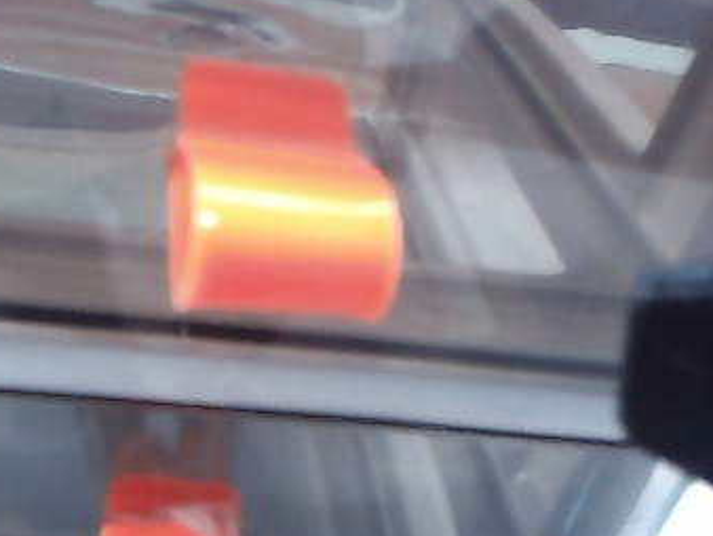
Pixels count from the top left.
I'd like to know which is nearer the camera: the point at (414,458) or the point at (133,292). The point at (133,292)
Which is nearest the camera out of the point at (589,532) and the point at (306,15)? The point at (306,15)
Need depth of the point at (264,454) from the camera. Approx. 10 cm
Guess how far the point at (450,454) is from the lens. Approx. 11 cm
